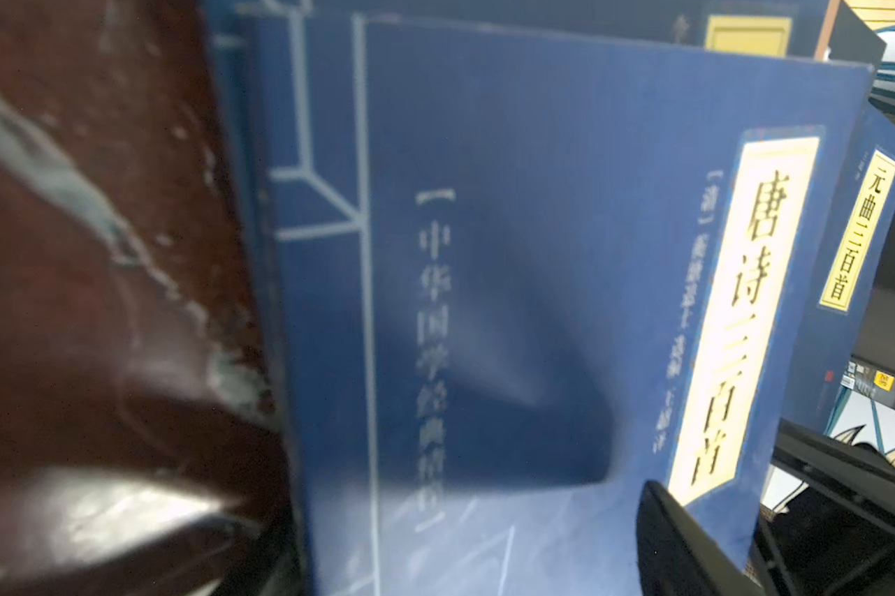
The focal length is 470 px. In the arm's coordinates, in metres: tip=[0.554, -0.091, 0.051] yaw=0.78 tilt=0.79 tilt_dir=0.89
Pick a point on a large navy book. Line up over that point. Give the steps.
Large navy book: pixel (594, 292)
Going straight down, the gripper lands at: (479, 501)
Offset right in the picture ≈ 0.018 m
Offset up in the picture ≈ 0.043 m
Picture right, in the arm's axes = (cos(yaw), sin(yaw)) = (cos(0.78), sin(0.78)) = (0.711, 0.703)
Picture up, in the arm's axes = (-sin(yaw), cos(yaw)) = (-0.703, 0.711)
Move = offset right · picture right + offset up · picture up = 0.018 · (0.711, 0.703) + 0.043 · (-0.703, 0.711) = (-0.017, 0.043) m
Goal = tip + move = (0.554, -0.091) + (-0.017, 0.043) = (0.537, -0.048) m
Distance to move = √((-0.017)² + 0.043²) = 0.046 m
Lined up before moving (within 0.02 m)? 0.046 ≥ 0.02, so no
